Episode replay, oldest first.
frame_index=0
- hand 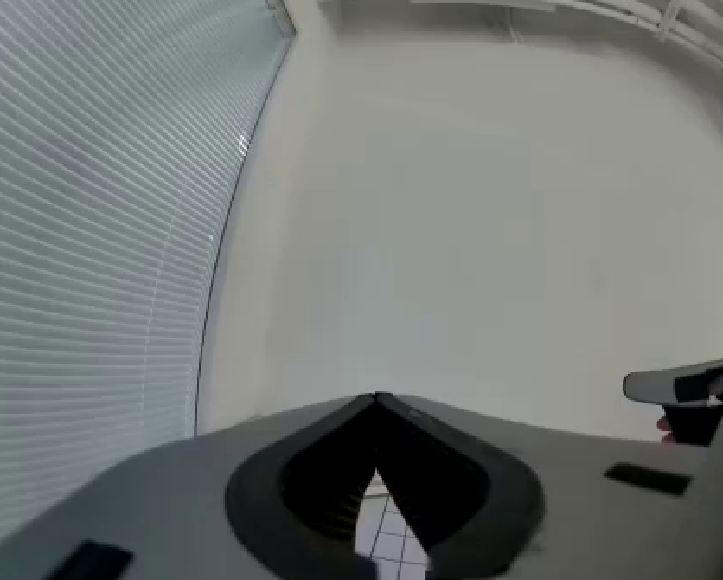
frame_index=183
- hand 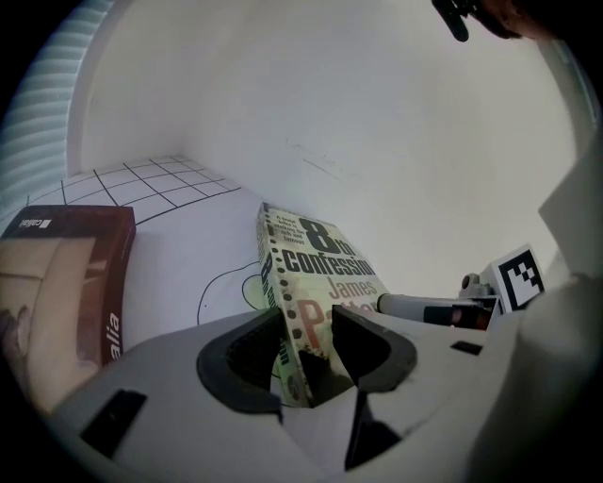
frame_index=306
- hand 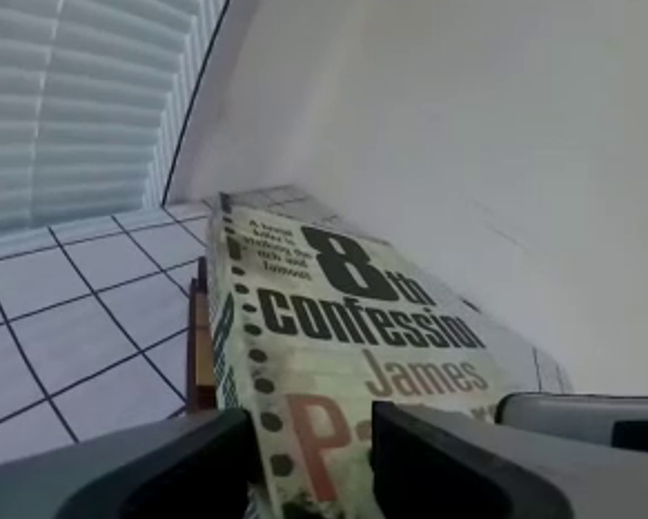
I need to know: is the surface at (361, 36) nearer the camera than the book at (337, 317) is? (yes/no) no
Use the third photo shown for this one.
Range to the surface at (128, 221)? 312 millimeters
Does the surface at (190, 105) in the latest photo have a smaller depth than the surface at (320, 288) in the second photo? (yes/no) no
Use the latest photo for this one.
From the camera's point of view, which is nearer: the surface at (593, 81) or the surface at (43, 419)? the surface at (43, 419)
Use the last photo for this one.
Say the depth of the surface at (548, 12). 387 millimeters
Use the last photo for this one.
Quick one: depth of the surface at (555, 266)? 479 millimeters
